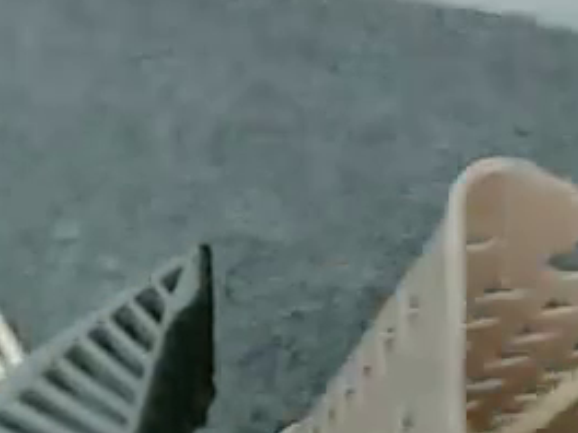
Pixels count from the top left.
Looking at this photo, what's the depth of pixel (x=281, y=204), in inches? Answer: ~13.9 inches.
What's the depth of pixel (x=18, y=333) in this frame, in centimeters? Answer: ~30.4 centimeters.
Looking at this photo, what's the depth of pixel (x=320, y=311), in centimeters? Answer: ~33.9 centimeters.
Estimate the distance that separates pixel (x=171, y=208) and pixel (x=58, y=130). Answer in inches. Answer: ~1.9 inches.
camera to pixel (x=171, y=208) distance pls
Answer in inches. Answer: ~13.3 inches.
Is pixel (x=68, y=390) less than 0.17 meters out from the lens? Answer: Yes.
